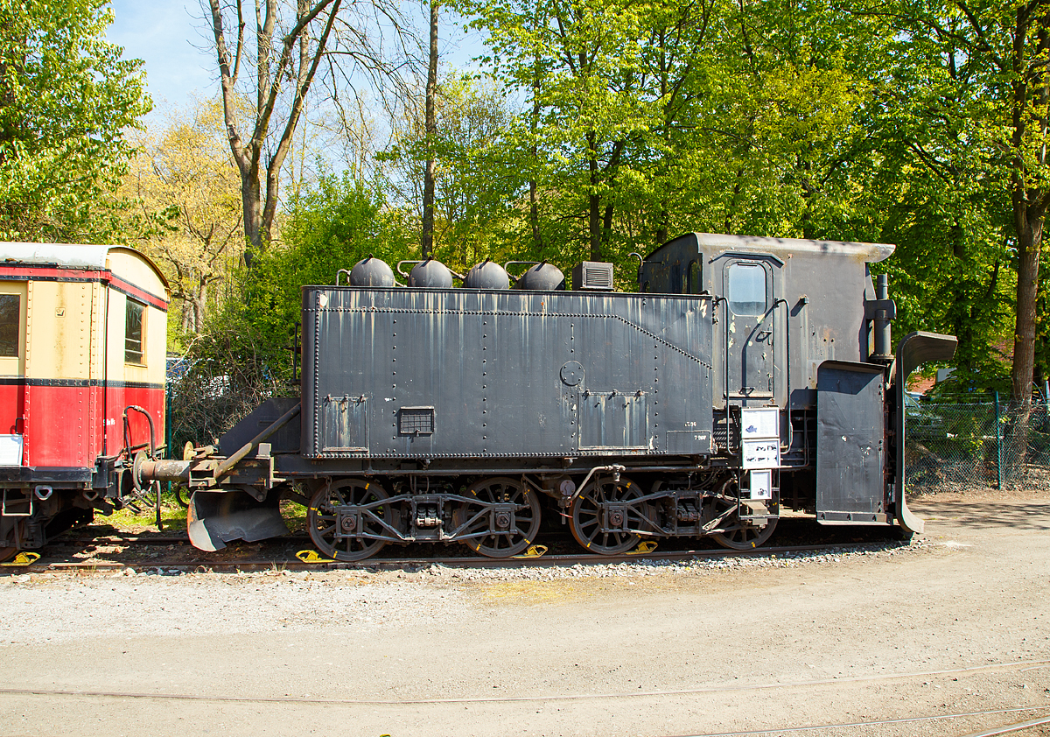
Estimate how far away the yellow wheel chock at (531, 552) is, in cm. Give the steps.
Opposite edges: (510, 557), (547, 548)
Real size: about 44.2 cm
Apparent size = sqrt((547 - 510)^2 + (557 - 548)^2) = 38 px
Focal length: about 650 px
Depth = focal length * real size / apparent size = 650 * 44.2 / 38 = 756.1 cm
